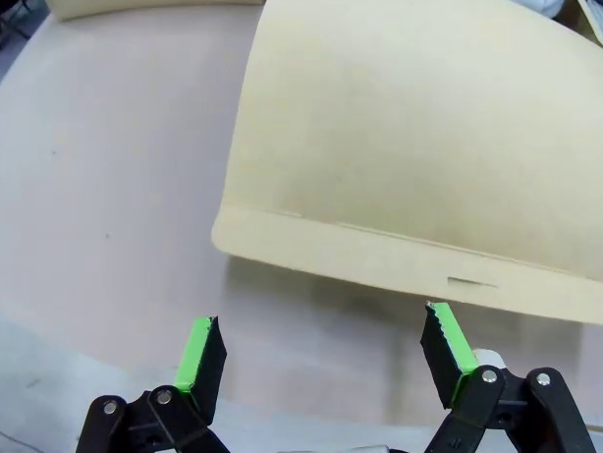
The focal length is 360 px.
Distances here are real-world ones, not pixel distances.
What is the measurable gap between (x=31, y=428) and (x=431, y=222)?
288mm

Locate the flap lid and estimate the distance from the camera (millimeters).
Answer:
[412,136], 152 millimeters

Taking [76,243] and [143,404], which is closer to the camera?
[143,404]

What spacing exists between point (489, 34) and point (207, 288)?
225 millimetres

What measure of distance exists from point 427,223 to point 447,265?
20 mm

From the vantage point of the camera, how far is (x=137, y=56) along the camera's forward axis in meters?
0.260

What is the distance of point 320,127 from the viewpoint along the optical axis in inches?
6.18

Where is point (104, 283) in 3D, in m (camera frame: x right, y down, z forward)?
(-0.127, 0.036, 0.203)

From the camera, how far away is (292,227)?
15.4cm

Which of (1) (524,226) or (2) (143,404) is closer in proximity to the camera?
(2) (143,404)

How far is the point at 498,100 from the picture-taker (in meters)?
0.153

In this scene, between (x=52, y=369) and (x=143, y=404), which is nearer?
(x=143, y=404)

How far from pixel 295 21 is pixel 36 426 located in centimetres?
30.6

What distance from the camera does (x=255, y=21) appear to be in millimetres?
271

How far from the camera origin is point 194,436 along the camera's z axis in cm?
7.5

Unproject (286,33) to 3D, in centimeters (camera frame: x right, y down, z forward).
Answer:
(-0.8, -9.7, 16.1)

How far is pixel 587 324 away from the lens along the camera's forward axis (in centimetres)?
19.7

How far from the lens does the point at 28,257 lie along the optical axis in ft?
0.678
